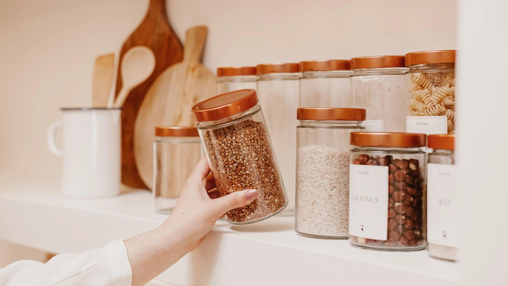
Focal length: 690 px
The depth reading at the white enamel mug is 1.2 meters.
